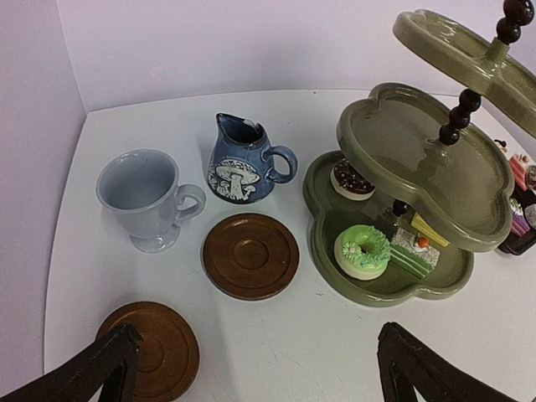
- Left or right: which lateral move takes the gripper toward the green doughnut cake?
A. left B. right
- B.
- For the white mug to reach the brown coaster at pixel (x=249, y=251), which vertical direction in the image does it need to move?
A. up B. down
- B.
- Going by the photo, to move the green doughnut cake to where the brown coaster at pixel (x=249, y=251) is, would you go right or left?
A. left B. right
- A.
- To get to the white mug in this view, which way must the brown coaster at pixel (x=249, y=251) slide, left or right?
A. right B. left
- B.
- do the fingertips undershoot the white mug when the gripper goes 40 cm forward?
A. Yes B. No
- B.
